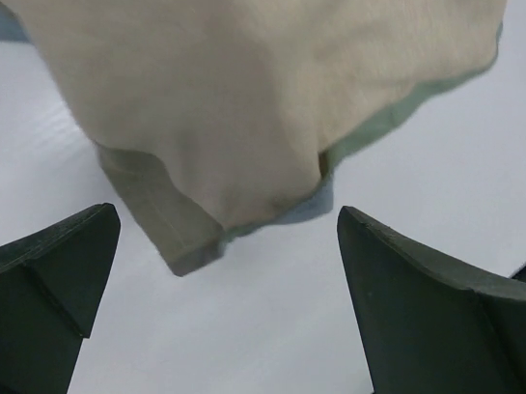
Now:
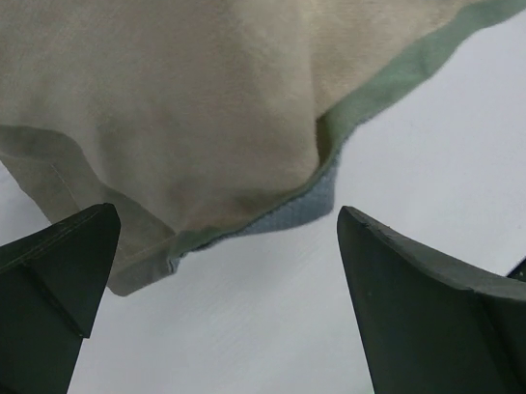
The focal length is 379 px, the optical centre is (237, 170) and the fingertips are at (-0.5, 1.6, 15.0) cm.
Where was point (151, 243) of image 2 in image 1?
[205, 235]
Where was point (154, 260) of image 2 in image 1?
[206, 247]
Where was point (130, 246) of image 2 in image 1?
[189, 237]
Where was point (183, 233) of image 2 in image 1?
[229, 227]
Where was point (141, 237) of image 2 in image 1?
[198, 230]
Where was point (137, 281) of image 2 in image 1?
[193, 264]
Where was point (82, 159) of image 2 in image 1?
[166, 175]
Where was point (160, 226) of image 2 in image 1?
[213, 222]
